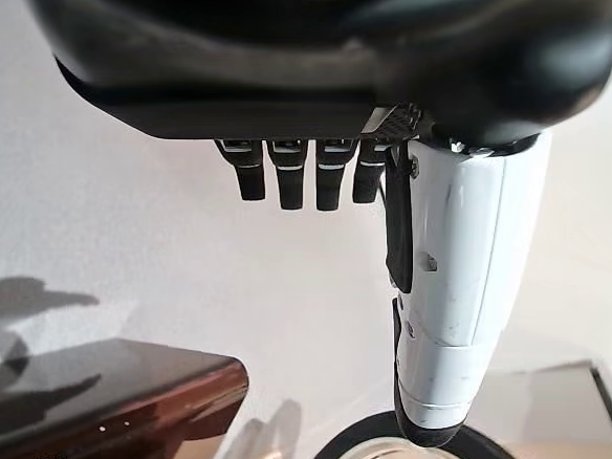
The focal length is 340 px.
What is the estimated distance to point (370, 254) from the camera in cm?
144.8

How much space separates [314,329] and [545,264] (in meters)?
0.99

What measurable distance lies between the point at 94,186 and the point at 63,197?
6.0cm

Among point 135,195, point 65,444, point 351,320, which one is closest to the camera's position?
point 65,444

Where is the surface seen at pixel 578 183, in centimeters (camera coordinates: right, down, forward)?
(99.7, -16.7, 121.6)

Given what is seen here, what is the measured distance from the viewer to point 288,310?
0.98 meters

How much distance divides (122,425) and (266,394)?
621 millimetres

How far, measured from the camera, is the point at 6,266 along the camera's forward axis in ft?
1.73

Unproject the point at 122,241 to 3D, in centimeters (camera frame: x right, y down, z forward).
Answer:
(-36.0, 2.4, 66.9)

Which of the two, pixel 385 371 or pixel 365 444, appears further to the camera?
pixel 385 371

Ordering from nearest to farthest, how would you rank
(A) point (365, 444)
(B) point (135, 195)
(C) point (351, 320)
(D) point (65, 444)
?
(D) point (65, 444), (A) point (365, 444), (B) point (135, 195), (C) point (351, 320)

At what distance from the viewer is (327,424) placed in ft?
3.27

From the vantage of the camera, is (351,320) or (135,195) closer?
(135,195)

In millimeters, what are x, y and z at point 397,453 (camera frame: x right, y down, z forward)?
(139, 338, 508)

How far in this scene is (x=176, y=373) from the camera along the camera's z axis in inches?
15.02

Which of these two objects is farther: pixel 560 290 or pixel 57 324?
pixel 560 290

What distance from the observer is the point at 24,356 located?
1.699 ft

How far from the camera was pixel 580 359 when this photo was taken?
1386mm

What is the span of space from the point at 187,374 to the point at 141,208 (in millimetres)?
453

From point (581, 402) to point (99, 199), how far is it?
159.2cm

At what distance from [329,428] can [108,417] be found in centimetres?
86.7

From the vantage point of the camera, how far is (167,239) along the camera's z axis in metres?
0.74

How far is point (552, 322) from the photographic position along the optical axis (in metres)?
1.39
